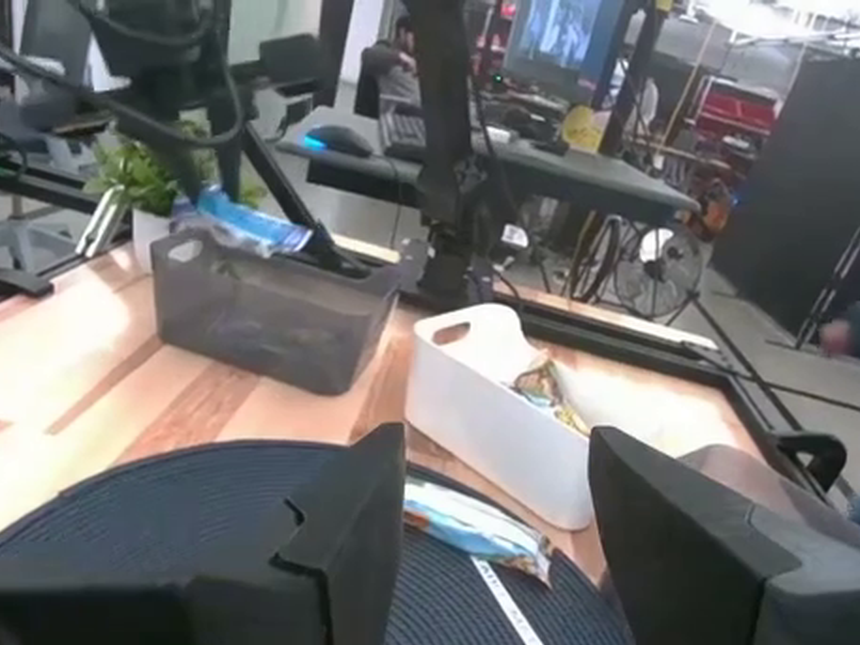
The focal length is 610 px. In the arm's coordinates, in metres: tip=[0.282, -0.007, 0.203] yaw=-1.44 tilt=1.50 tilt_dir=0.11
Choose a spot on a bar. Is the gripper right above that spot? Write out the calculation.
Bar: pixel (245, 222)
Where the gripper would land: below the image
Error right in the image ≈ -0.132 m
Error up in the image ≈ 0.336 m
Image right, in the arm's axes = (cos(yaw), sin(yaw)) = (cos(-1.44), sin(-1.44)) = (0.130, -0.991)
Image up, in the arm's axes = (-sin(yaw), cos(yaw)) = (0.991, 0.130)
Move = error right × image right + error up × image up = -0.132 × (0.130, -0.991) + 0.336 × (0.991, 0.130) = (0.316, 0.174) m
Target = tip + move = (0.282, -0.007) + (0.316, 0.174) = (0.598, 0.167) m
Distance to move = √(0.316² + 0.174²) = 0.361 m
Lined up (within 0.02 m)? 0.361 ≥ 0.02, so no
